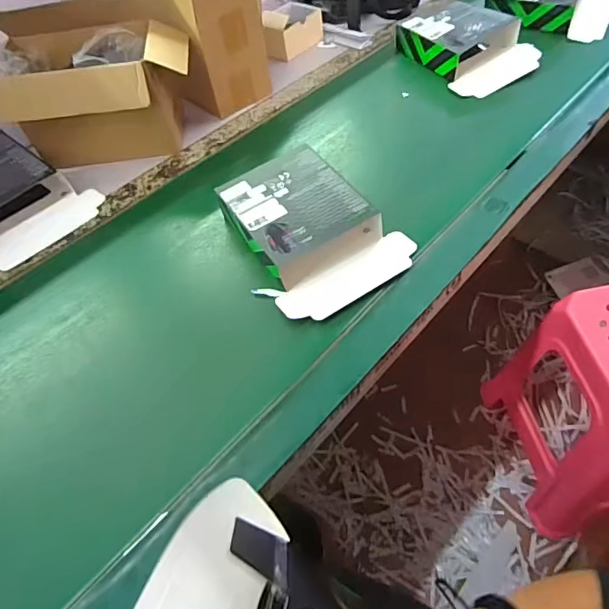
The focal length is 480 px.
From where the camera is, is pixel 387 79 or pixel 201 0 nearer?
pixel 201 0

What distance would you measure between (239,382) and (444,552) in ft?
2.389

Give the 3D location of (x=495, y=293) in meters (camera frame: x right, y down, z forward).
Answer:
(0.603, -0.036, 1.480)

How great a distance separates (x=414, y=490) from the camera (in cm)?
119.8

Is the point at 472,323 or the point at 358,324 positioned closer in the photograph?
the point at 358,324

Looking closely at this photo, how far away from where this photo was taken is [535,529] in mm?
1102

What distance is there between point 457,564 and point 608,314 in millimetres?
642

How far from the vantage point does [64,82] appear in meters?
0.722

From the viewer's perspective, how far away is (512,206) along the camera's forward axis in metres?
0.675

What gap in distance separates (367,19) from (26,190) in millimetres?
846

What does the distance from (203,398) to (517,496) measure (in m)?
0.865

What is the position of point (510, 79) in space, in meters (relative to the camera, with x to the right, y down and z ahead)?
(0.392, -0.428, 0.869)

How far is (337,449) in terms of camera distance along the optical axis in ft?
4.150

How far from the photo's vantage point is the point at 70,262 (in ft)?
2.298

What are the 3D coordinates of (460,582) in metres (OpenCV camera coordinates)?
(0.344, 0.608, 1.074)

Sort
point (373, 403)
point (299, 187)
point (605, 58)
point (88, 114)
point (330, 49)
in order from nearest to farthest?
point (299, 187)
point (88, 114)
point (605, 58)
point (330, 49)
point (373, 403)

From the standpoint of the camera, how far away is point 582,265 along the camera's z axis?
148.5 cm

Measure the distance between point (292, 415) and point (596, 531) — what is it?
34.75 inches

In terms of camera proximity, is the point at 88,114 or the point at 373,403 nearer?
the point at 88,114

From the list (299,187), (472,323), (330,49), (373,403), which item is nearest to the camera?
(299,187)

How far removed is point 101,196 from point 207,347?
329mm

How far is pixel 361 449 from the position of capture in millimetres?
1268

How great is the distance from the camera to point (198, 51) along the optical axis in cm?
79.0
